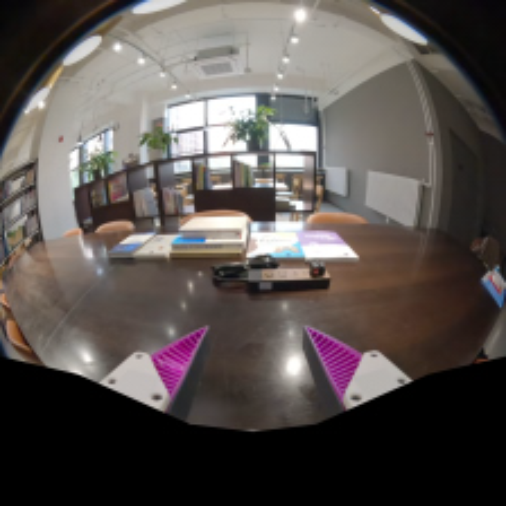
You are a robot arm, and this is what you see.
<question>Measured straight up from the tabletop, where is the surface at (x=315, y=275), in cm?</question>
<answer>3.2 cm.</answer>
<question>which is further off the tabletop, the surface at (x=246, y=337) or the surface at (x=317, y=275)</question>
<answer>The surface at (x=317, y=275).</answer>
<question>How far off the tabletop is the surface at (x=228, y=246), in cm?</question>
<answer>3.4 cm.</answer>
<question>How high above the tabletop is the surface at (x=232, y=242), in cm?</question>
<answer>4.7 cm.</answer>
